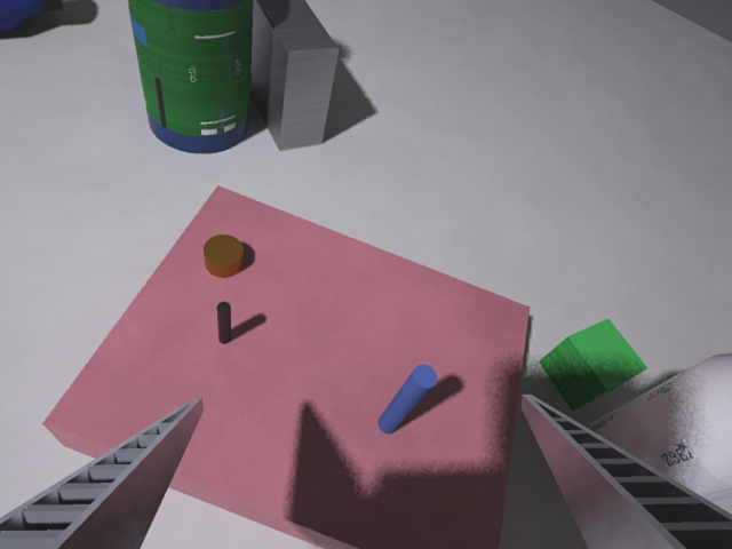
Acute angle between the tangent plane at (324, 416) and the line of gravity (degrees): 90 deg
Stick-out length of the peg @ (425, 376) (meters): 0.054 m
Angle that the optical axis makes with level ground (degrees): 53 deg
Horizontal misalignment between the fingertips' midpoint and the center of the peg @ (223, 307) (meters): 0.072 m
